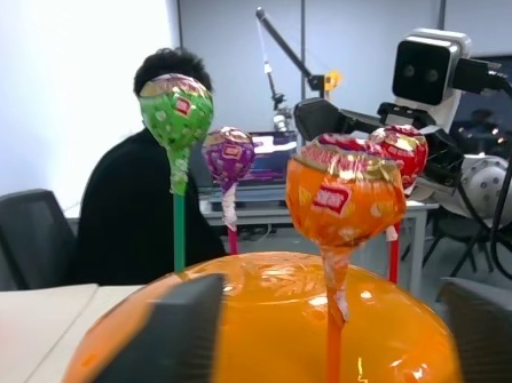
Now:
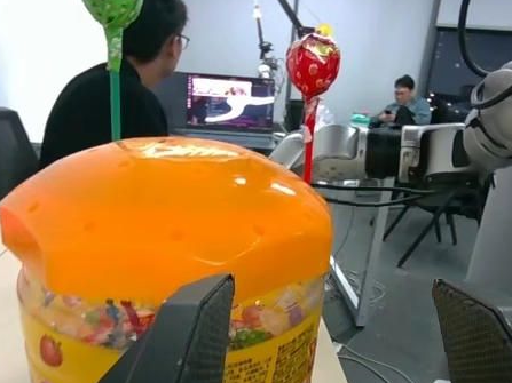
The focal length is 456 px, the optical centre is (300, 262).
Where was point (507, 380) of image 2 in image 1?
on the gripper
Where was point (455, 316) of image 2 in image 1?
on the gripper
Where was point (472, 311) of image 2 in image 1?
on the gripper
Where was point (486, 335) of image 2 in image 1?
on the gripper
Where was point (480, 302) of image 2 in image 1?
on the gripper
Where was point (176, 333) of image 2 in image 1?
on the gripper
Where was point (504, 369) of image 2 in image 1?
on the gripper
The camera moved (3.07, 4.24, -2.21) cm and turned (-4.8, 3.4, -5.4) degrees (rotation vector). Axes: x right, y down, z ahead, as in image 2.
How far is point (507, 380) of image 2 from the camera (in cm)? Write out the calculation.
In image 1: it moves with the camera, so can't triangulate
Depth by eye ≈ 6.9 cm
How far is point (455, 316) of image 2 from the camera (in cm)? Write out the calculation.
In image 1: it moves with the camera, so can't triangulate
Depth by eye ≈ 9.2 cm
